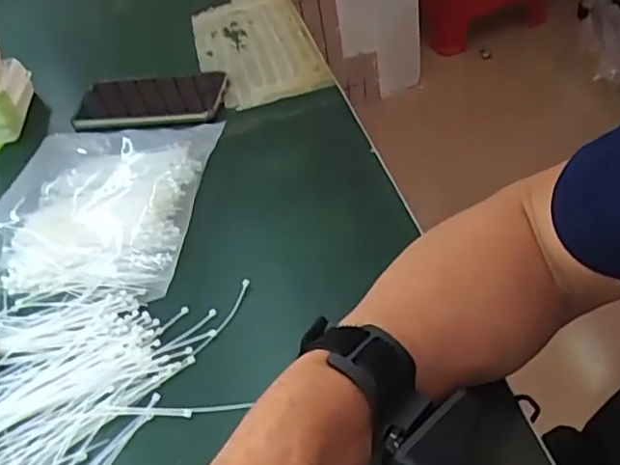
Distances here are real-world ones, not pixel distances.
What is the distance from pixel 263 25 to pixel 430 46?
0.992 meters

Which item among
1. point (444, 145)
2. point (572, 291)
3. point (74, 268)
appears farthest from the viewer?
point (444, 145)

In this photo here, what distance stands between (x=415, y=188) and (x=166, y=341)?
5.239 ft

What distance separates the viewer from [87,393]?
40.4 centimetres

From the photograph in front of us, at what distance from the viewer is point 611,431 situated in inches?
17.46

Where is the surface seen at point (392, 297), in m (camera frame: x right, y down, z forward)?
(0.044, 0.035, 0.321)

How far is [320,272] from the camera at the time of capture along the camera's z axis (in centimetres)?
55.0

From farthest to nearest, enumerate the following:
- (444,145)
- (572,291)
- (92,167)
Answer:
(444,145), (92,167), (572,291)

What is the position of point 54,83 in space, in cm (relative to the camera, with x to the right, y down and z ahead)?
(-46.2, -27.0, 107.7)

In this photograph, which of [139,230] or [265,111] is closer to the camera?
[139,230]

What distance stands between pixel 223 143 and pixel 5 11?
646 mm

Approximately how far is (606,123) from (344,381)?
1728mm

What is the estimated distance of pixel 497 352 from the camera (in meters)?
0.335

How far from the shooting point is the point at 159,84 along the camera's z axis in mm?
617

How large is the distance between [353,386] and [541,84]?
1404 mm

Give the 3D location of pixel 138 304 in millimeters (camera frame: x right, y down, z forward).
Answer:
(-129, 54, 448)

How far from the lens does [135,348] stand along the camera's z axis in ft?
1.372

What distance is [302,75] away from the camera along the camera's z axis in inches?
23.58

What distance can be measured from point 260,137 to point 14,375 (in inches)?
10.97

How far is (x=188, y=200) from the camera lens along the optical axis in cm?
50.0

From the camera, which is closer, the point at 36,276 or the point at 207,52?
the point at 36,276

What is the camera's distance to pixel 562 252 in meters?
0.333

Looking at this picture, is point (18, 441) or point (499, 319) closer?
point (499, 319)
